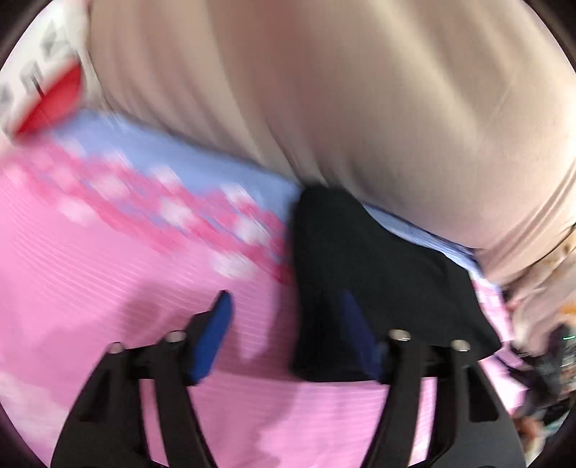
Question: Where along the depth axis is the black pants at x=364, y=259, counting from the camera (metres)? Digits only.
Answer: 0.229

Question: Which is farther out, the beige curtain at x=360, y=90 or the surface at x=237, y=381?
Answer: beige curtain at x=360, y=90

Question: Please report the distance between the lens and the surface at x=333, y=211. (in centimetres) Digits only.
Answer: 25.7

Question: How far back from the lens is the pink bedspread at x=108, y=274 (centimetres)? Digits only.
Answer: 14.9

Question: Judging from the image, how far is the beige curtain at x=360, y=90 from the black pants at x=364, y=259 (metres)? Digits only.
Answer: 0.185

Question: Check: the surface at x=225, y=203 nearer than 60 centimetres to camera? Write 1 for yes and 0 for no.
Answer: 1

